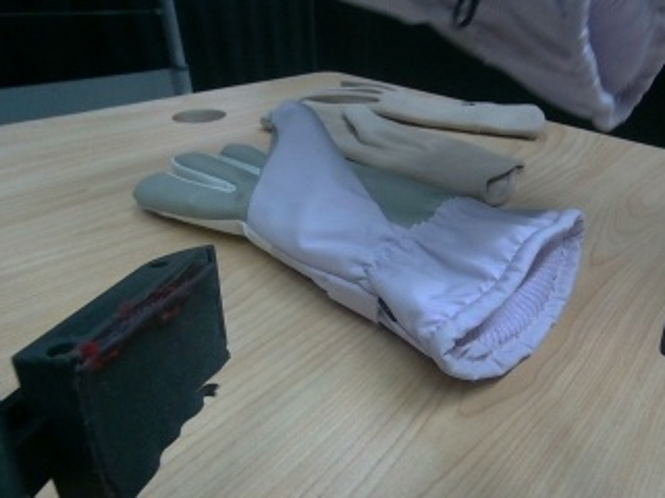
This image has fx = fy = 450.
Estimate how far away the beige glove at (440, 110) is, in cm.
45.4
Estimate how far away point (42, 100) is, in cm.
80.0
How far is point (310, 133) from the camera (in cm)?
23.8
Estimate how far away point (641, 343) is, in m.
0.19
